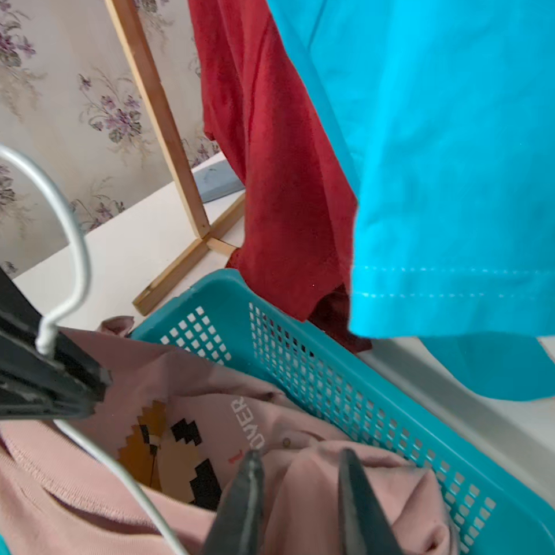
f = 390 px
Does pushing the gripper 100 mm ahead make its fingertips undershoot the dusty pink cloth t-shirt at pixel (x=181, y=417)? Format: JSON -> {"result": true}
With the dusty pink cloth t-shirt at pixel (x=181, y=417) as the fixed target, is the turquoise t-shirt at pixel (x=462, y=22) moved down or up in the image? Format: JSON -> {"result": "down"}
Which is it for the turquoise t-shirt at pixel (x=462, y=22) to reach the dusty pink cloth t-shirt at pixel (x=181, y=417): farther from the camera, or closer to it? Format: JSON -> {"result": "farther"}
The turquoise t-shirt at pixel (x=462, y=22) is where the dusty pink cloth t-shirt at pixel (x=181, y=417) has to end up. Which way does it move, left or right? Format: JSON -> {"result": "right"}
